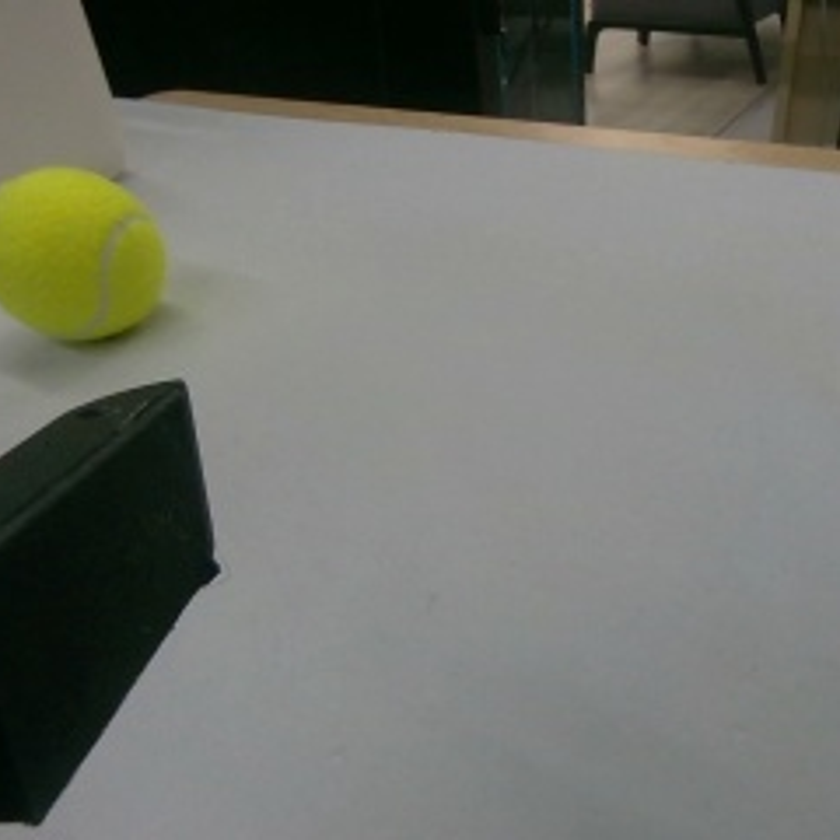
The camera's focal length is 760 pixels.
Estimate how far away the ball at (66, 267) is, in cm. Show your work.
Actual size ≈ 6.3 cm
Edges: (66, 169), (66, 337)
Size in pixels = 337 - 169 = 168 px
Distance from the camera = focal length * actual size / size in pixels = 760 * 6.3 / 168 = 28.5 cm
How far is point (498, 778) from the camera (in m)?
0.154
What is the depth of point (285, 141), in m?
0.519
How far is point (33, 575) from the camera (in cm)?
6.1
